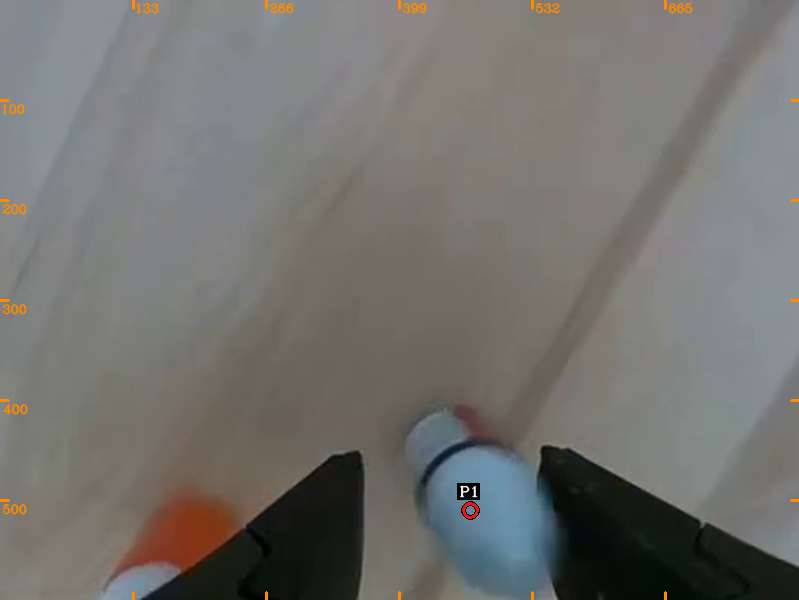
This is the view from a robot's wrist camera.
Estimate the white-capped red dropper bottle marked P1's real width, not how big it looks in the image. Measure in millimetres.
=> about 19 mm
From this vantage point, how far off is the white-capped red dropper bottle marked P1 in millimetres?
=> about 95 mm
